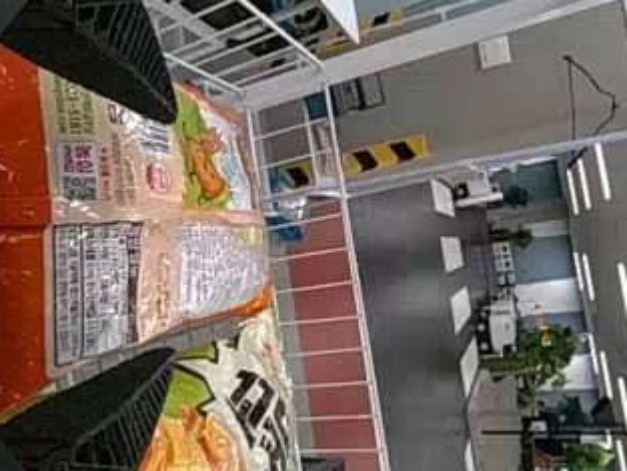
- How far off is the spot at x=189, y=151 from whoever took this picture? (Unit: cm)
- 23.3 cm
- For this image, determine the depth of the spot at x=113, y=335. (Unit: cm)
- 18.7 cm
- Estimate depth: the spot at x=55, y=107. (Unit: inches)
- 6.7 in
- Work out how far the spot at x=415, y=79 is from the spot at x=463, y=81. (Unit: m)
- 0.221 m
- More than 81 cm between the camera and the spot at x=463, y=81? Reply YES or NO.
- YES
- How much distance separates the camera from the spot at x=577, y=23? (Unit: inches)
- 65.4 in
